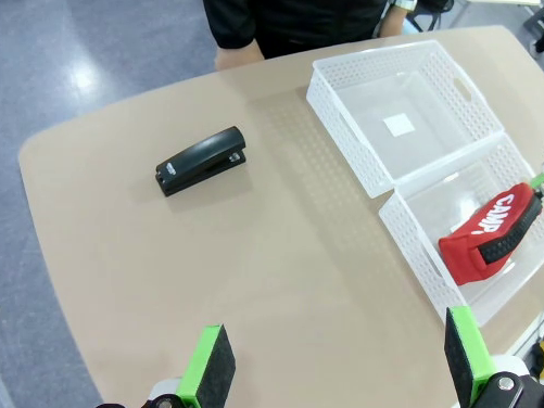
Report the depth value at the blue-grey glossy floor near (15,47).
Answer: 62.0 in
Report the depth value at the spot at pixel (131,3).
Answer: 72.3 in
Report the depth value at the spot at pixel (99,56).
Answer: 64.9 in
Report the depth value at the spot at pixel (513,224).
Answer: 18.5 in
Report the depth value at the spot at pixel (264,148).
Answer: 21.7 in
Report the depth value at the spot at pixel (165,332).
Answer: 16.6 in
